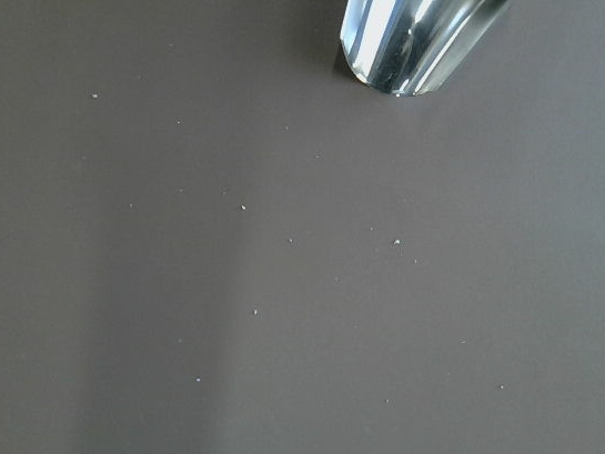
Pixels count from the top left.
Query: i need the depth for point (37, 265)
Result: The camera is 0.339 m from point (37, 265).
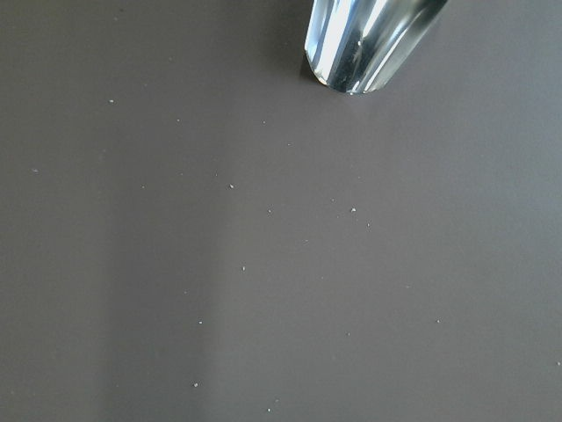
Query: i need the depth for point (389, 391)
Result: The camera is 0.354 m from point (389, 391).
